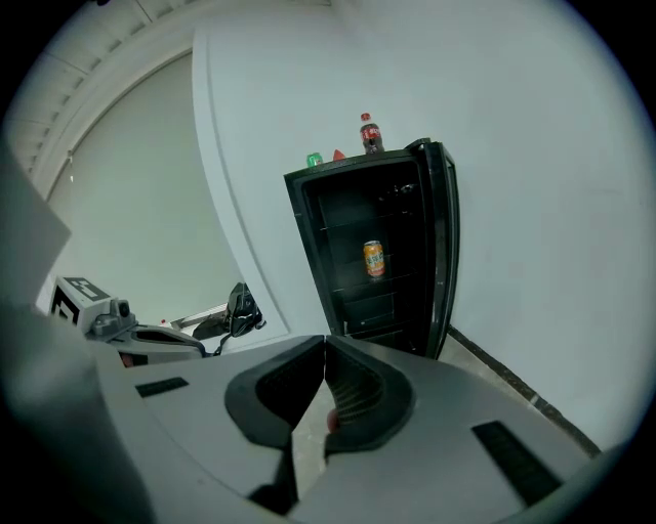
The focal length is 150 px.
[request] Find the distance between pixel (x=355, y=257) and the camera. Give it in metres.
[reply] 0.726 m
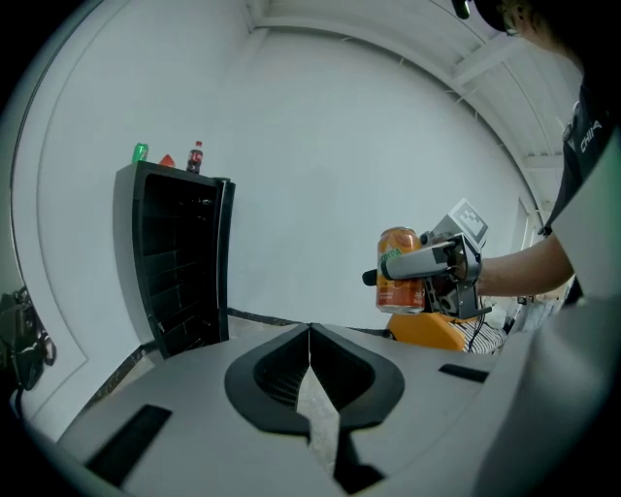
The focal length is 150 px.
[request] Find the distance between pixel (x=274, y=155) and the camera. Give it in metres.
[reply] 0.885 m
